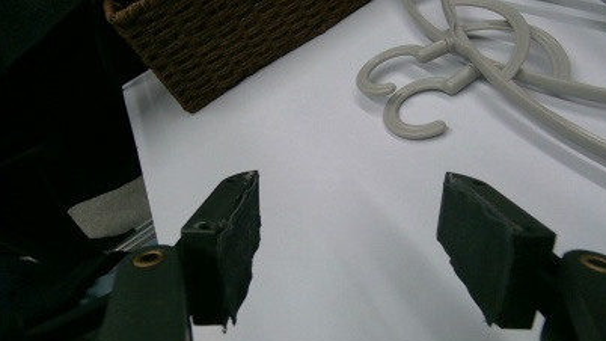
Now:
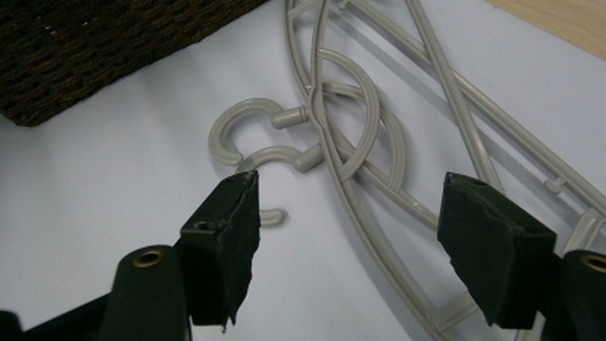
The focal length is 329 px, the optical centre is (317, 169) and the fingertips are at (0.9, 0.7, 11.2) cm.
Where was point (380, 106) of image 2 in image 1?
[529, 27]
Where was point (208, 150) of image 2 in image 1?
[357, 90]
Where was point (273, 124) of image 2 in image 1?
[418, 59]
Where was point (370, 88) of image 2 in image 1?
[516, 11]
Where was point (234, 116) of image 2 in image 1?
[378, 63]
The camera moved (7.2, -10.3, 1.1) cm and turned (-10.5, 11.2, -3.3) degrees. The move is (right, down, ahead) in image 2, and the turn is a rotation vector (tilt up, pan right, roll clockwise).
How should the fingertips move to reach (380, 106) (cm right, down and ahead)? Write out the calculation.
Same point in image 1: (529, 27)
Lens distortion: small
With the camera's turn undone = (529, 27) rotated by (10.5, -11.2, 3.3) degrees = (471, -20)
Disparity in y = -20 - 106 = -126 px
Pixels from centre = -20 - 169 = -189 px
Depth = (focal length * move down - pixels from centre * move ahead) / disparity = (329 * (-10.3) - (-189) * 1.1) / (-126) = (-3388.7 - (-207.9)) / (-126) = -3180.8 / (-126) = 25.2 cm
Right of the camera = (x - centre x) * depth / focal length = (380 - 317) * 25.2 / 329 = 4.8 cm
Down from the camera = (y - centre y) * depth / focal length = (106 - 169) * 25.2 / 329 = -4.8 cm
From the fingertips = (right, down, depth) - fingertips = (4.8, -4.8, 25.2) - (0.9, 0.7, 11.2) = (3.9, -5.5, 14.0) cm
Between the fingers? no
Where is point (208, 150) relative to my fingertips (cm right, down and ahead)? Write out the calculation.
Same point in image 1: (357, 90)
Lens distortion: small
With the camera's turn undone = (357, 90) rotated by (10.5, -11.2, 3.3) degrees = (299, 24)
Disparity in y = 24 - 150 = -126 px
Pixels from centre = 24 - 169 = -145 px
Depth = (focal length * move down - pixels from centre * move ahead) / disparity = (329 * (-10.3) - (-145) * 1.1) / (-126) = (-3388.7 - (-159.5)) / (-126) = -3229.2 / (-126) = 25.6 cm
Right of the camera = (x - centre x) * depth / focal length = (208 - 317) * 25.6 / 329 = -8.5 cm
Down from the camera = (y - centre y) * depth / focal length = (150 - 169) * 25.6 / 329 = -1.5 cm
From the fingertips = (right, down, depth) - fingertips = (-8.5, -1.5, 25.6) - (0.9, 0.7, 11.2) = (-9.4, -2.2, 14.4) cm
Between the fingers? no
